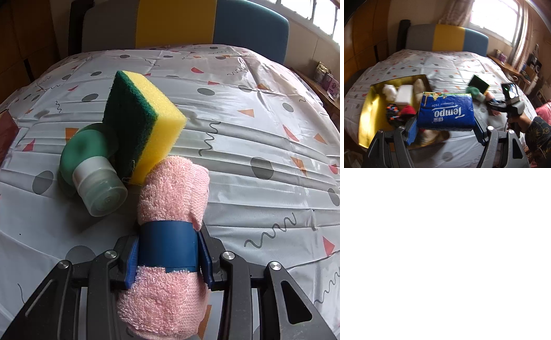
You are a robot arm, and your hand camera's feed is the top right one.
The range offset of the wooden shelf located at (504, 66) beyond the blue Tempo tissue pack located at (446, 109) is 79.9 cm.
The range offset of the spot at (496, 92) beyond the spot at (393, 101) is 15.9 cm.
The range offset of the spot at (460, 56) beyond the spot at (459, 76) is 31.0 cm.
